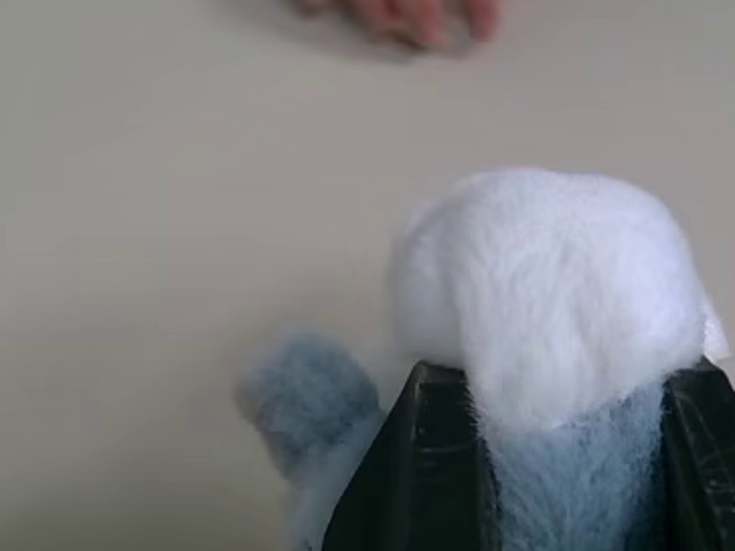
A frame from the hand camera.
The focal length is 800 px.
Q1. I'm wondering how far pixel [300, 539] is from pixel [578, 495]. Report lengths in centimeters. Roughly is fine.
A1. 3 cm.

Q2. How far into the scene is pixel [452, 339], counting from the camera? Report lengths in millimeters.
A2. 82 mm.

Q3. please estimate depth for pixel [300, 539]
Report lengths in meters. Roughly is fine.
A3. 0.09 m.

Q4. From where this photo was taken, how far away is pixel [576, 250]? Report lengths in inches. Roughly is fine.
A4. 3 in.

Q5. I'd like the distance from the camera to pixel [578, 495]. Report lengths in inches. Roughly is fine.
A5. 3 in.

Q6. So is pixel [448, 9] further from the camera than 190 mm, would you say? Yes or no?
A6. Yes.

